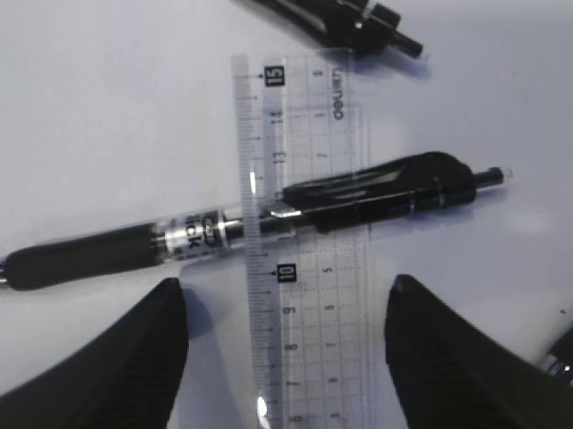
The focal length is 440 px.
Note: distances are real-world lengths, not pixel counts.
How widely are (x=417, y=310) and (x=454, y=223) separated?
4.0 centimetres

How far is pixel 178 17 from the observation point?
125mm

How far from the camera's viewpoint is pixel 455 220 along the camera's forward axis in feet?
0.415

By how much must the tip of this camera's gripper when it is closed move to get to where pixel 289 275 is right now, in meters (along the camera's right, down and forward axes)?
(0.002, -0.003, 0.003)

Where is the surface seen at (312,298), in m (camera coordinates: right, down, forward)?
(0.007, 0.029, 0.125)

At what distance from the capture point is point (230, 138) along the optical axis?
12.5 centimetres

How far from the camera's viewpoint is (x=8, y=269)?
0.115m

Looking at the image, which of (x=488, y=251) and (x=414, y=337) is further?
(x=488, y=251)

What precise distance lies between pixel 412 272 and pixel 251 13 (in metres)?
0.087

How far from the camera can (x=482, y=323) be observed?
12.7 cm

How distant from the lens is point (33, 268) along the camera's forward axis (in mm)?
115

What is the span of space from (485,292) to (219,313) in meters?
0.076

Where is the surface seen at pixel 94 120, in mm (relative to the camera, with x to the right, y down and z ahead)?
(-55, -22, 125)

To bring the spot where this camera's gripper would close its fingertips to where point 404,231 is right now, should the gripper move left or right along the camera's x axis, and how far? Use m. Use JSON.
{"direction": "right", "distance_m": 0.035}

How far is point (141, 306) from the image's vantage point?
3.93 inches

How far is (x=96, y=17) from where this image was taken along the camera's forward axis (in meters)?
0.125

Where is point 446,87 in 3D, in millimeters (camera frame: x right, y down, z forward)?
(45, -32, 126)

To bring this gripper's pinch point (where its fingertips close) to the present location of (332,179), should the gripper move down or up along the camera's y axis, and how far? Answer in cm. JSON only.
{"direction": "up", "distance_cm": 3.1}

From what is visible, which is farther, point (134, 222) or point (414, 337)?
point (134, 222)

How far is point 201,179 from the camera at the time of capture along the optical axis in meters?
0.125

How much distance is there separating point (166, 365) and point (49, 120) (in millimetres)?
76

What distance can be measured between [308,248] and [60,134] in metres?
0.077

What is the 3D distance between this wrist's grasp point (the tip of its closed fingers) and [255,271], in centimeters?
1.0

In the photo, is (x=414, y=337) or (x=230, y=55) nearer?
(x=414, y=337)

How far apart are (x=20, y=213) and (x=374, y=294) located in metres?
0.103
